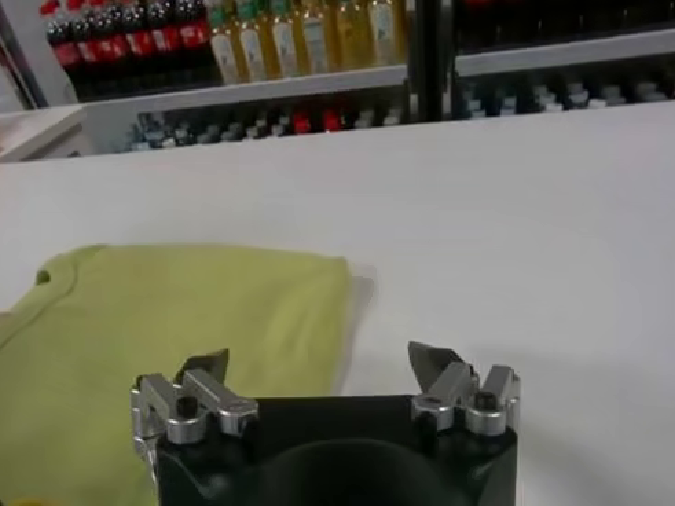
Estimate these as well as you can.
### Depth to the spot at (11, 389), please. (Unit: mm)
293

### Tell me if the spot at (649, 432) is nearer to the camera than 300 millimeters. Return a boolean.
true

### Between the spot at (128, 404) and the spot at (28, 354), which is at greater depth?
spot at (28, 354)

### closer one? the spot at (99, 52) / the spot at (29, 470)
spot at (29, 470)

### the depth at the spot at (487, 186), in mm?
414

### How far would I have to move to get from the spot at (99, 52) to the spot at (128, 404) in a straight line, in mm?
1086

